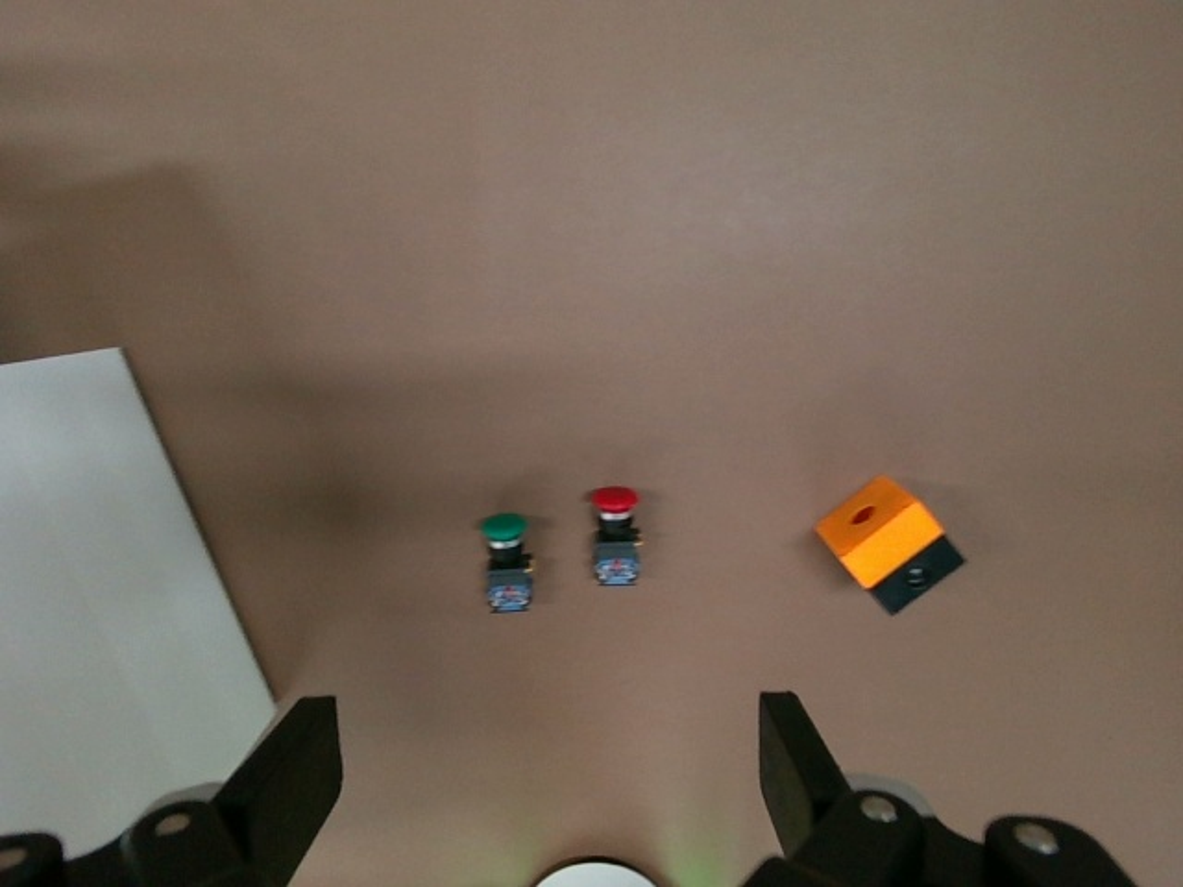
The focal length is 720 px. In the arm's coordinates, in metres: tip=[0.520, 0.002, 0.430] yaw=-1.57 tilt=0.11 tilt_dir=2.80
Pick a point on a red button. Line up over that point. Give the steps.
Red button: pixel (614, 499)
Going straight down, the gripper lands at: (596, 402)
Offset right in the picture ≈ 0.014 m
Offset up in the picture ≈ -0.077 m
Picture right, in the arm's axes = (cos(yaw), sin(yaw)) = (cos(-1.57), sin(-1.57)) = (0.001, -1.000)
Picture up, in the arm's axes = (-sin(yaw), cos(yaw)) = (1.000, 0.001)
Move = offset right × picture right + offset up × picture up = 0.014 × (0.001, -1.000) + (-0.077) × (1.000, 0.001) = (-0.077, -0.014) m
Target = tip + move = (0.520, 0.002) + (-0.077, -0.014) = (0.443, -0.012) m
Distance to move = √((-0.077)² + (-0.014)²) = 0.078 m
Lined up to begin with (within 0.02 m)? 0.078 ≥ 0.02, so no
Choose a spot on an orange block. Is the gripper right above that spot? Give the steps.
Orange block: pixel (880, 527)
Going straight down, the gripper lands at: (596, 402)
Offset right in the picture ≈ 0.214 m
Offset up in the picture ≈ -0.085 m
Picture right, in the arm's axes = (cos(yaw), sin(yaw)) = (cos(-1.57), sin(-1.57)) = (0.001, -1.000)
Picture up, in the arm's axes = (-sin(yaw), cos(yaw)) = (1.000, 0.001)
Move = offset right × picture right + offset up × picture up = 0.214 × (0.001, -1.000) + (-0.085) × (1.000, 0.001) = (-0.085, -0.214) m
Target = tip + move = (0.520, 0.002) + (-0.085, -0.214) = (0.435, -0.212) m
Distance to move = √((-0.085)² + (-0.214)²) = 0.230 m
Lined up (within 0.02 m)? 0.230 ≥ 0.02, so no
